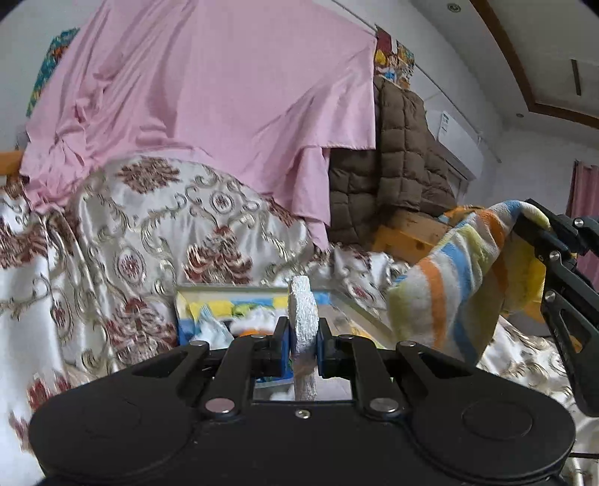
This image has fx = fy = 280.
What's the depth of the shallow tray at (349, 302) in this frame?
A. 103.6 centimetres
B. 57.8 centimetres
Answer:
B
For this image, determine the depth of point (435, 92).
A. 94.1 centimetres
B. 152.6 centimetres
Answer:
B
What's the distance to the patterned bedspread at (149, 239) from the camera position?
A. 69.5 centimetres
B. 46.2 centimetres
C. 104.7 centimetres
Answer:
B
Is the striped towel at (453, 283) less than 5 centimetres from the camera?
A. No
B. Yes
Answer:
A
Tell me the distance from the camera to the pink sheet at (224, 92).
A. 18.7 centimetres
B. 85.9 centimetres
C. 31.1 centimetres
D. 51.7 centimetres
Answer:
B
Please report the distance between the lens and point (257, 95).
A. 49.3 centimetres
B. 92.9 centimetres
Answer:
B
depth of the brown quilted jacket at (396, 148)
A. 118.5 centimetres
B. 53.8 centimetres
C. 79.8 centimetres
Answer:
C
How far does the camera sit from point (355, 194)?
A. 20.5 centimetres
B. 42.7 centimetres
C. 88.8 centimetres
D. 184.5 centimetres
Answer:
C
